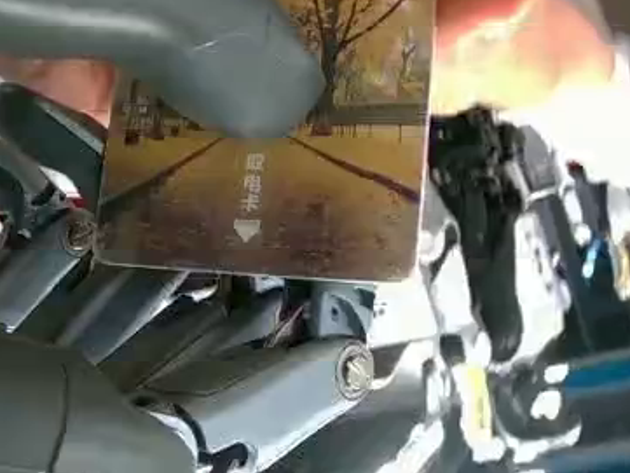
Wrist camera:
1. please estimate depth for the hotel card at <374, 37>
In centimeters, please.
Approximately 11.7 centimeters.
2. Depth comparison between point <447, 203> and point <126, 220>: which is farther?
Point <447, 203>.
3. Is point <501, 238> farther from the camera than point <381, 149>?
Yes.
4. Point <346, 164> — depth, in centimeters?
Approximately 11.7 centimeters.
